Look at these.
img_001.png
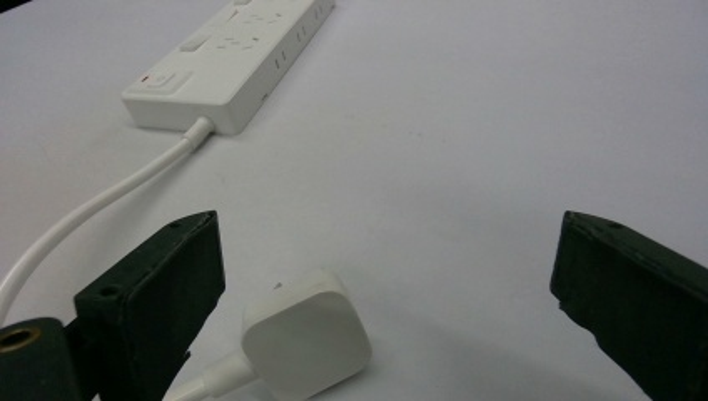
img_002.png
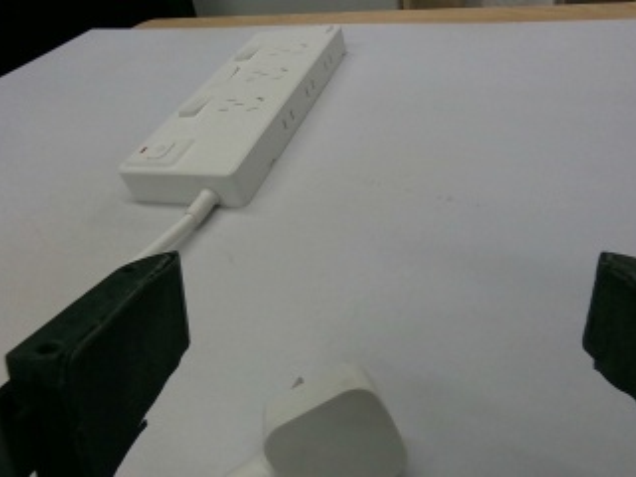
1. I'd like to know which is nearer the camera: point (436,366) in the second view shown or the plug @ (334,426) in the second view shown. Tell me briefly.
Going with the plug @ (334,426) in the second view shown.
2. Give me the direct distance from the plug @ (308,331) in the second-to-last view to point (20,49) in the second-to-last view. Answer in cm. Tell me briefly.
Straight line: 49.0 cm.
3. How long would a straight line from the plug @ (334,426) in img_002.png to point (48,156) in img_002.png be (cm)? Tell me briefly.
Around 35.8 cm, point to point.
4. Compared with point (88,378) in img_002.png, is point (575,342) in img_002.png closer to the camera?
no
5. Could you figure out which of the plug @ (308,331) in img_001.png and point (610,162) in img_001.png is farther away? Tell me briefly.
Point (610,162) in img_001.png lies farther out.
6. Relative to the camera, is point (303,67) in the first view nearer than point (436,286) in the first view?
no
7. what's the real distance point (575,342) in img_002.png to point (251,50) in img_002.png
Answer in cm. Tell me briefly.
Somewhere around 33.5 cm.
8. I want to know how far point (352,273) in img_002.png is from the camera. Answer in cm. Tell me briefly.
Depth: 20.2 cm.
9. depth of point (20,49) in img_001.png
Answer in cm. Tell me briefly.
Estimated at 39.3 cm.
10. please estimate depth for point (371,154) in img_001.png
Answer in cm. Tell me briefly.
I'd estimate 21.0 cm.
